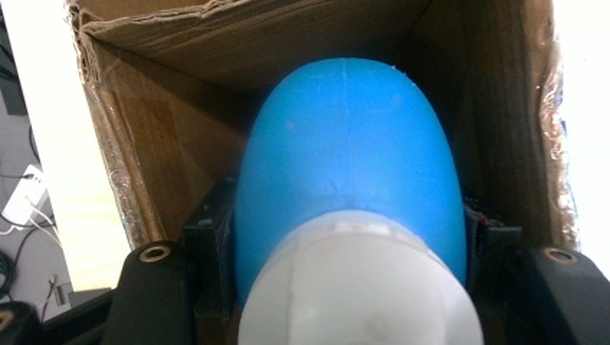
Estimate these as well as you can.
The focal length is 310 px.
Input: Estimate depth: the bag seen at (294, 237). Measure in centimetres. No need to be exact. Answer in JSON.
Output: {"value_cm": null}
Input: From where this photo was taken, how far away is the point at (200, 105)? Measure in centimetres. No need to be exact. Answer in JSON.
Output: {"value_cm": 12}
